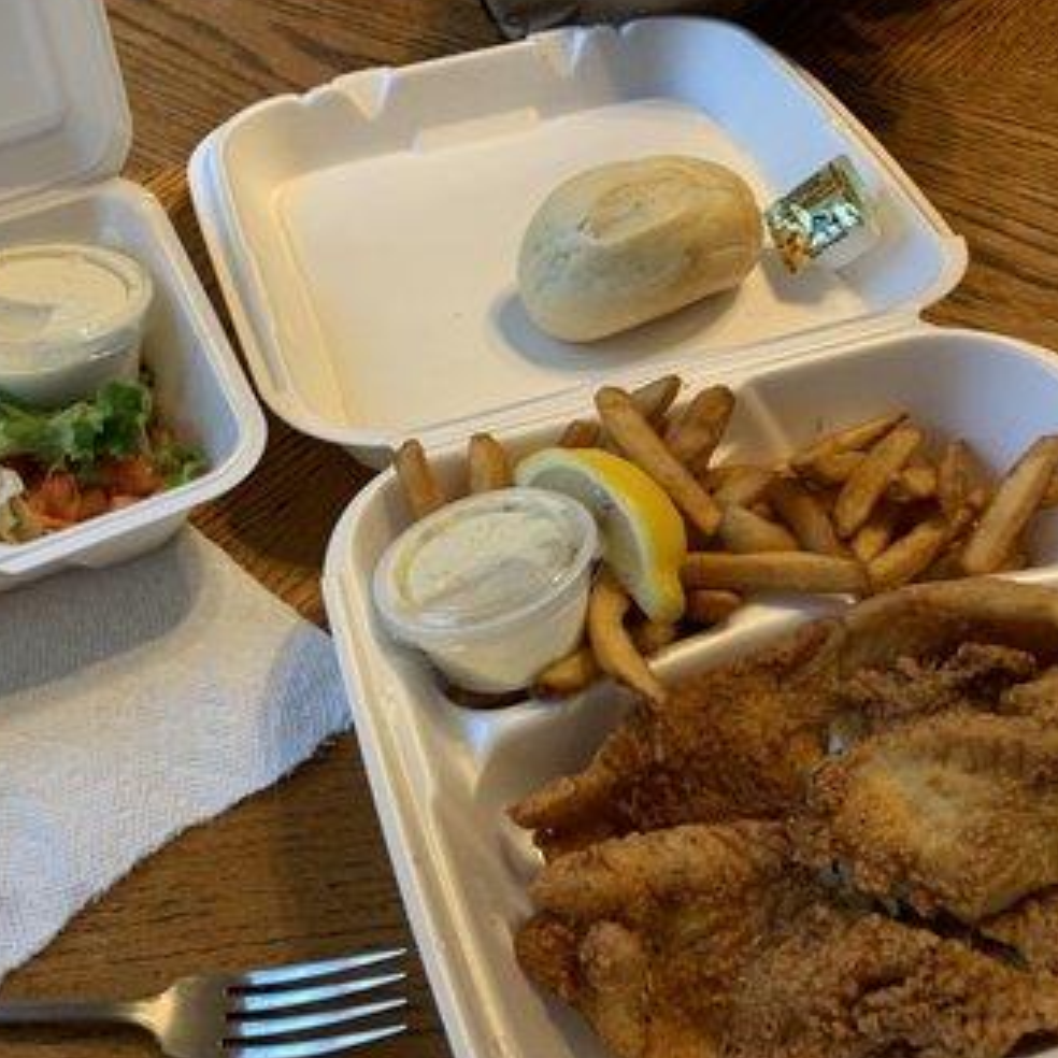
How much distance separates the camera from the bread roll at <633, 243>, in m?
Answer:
0.607 metres
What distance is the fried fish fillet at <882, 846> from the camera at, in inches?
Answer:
17.0 inches
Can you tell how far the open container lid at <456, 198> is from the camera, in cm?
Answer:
69.9 centimetres
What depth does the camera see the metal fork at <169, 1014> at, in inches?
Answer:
19.0 inches
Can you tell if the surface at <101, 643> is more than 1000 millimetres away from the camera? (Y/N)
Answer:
N
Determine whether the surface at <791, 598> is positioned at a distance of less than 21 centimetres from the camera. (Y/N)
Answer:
N
